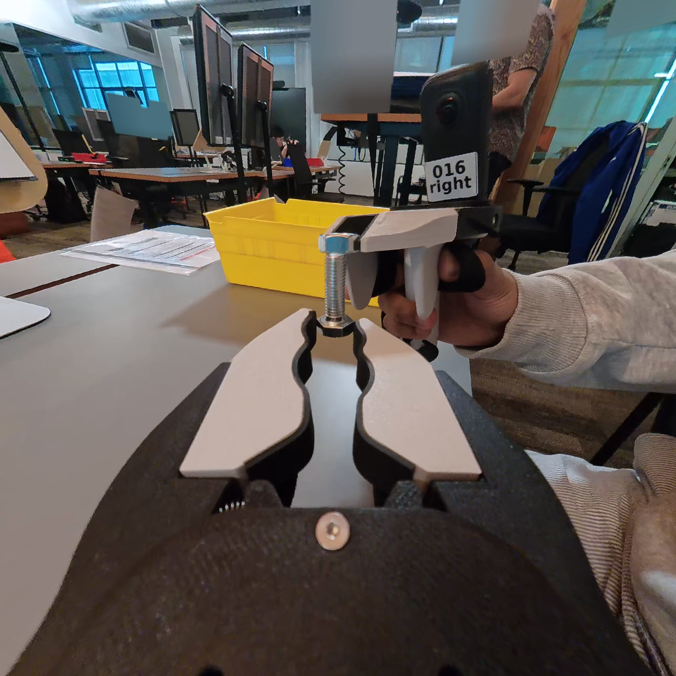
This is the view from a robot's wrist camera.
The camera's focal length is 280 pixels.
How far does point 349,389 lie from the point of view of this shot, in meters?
Somewhere near 0.26 m.
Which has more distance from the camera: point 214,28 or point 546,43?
Point 546,43, by depth.
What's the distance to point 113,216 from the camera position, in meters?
Roughly 2.19 m.
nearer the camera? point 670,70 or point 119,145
Point 119,145 is the nearer one.
